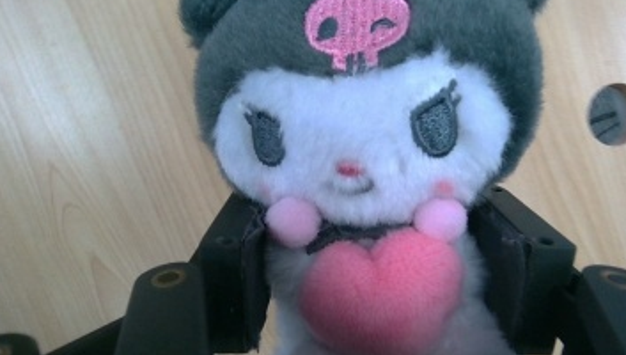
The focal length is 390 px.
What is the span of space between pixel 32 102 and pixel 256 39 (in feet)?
0.91

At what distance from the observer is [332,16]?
0.07 m

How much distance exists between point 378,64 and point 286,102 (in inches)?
0.73

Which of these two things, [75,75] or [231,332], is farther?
[75,75]

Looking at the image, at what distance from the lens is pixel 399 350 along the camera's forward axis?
0.229 ft

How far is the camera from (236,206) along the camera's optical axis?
87 mm

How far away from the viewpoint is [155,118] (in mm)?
282

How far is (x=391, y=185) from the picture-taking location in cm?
7.5

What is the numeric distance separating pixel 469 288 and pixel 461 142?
32 mm

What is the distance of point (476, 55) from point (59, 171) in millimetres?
300

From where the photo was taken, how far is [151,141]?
28.3 cm

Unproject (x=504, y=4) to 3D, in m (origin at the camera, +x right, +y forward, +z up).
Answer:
(0.034, 0.067, 0.031)

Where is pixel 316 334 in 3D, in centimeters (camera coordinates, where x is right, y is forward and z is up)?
(0.1, 7.6, -3.1)

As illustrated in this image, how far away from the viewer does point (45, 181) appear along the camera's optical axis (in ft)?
0.93

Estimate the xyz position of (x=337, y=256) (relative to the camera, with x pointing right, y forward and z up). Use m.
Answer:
(0.005, 0.076, -0.016)

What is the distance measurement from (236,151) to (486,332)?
0.06m

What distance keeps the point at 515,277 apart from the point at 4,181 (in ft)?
1.09

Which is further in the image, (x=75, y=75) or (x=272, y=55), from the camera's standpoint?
(x=75, y=75)

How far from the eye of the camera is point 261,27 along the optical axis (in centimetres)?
7.2

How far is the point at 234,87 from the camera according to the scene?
0.08m
